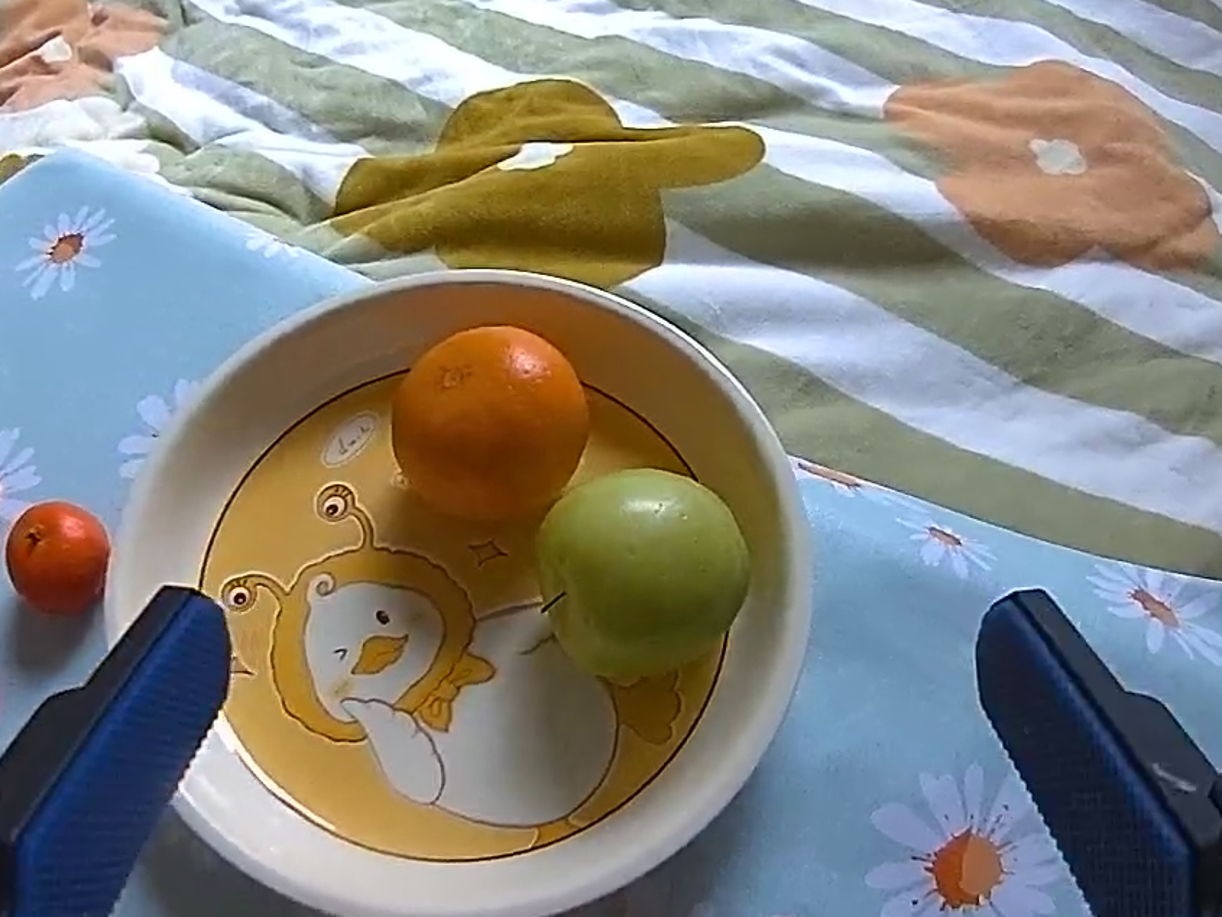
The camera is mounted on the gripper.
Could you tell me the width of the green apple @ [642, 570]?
Approx. 5.3 cm.
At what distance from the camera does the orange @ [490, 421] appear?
Approx. 24.0 cm.
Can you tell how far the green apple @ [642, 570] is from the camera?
Approx. 21.2 cm.
